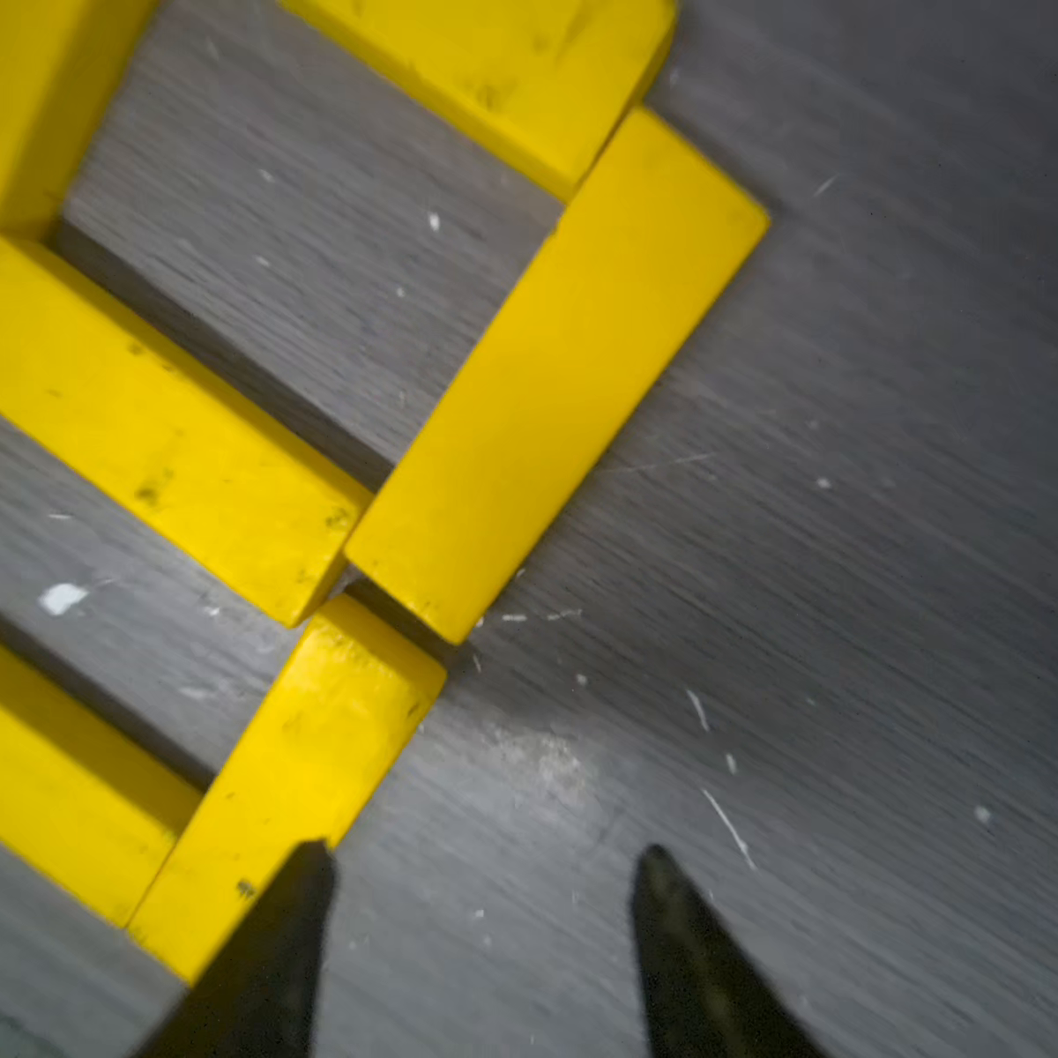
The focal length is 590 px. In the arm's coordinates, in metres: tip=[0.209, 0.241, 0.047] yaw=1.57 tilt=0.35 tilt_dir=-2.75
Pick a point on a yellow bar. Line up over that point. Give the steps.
Yellow bar: at (649, 244)
Going straight down, the gripper lands at: (531, 764)
Error right in the picture ≈ 0.020 m
Error up in the picture ≈ 0.093 m
Picture right, in the arm's axes = (cos(yaw), sin(yaw)) = (cos(1.57), sin(1.57)) = (0.001, 1.000)
Picture up, in the arm's axes = (-sin(yaw), cos(yaw)) = (-1.000, 0.001)
Move = error right × picture right + error up × picture up = 0.020 × (0.001, 1.000) + 0.093 × (-1.000, 0.001) = (-0.093, 0.020) m
Goal = tip + move = (0.209, 0.241) + (-0.093, 0.020) = (0.116, 0.261) m
Distance to move = √((-0.093)² + 0.020²) = 0.095 m
Already lined up (within 0.02 m)? 0.095 ≥ 0.02, so no
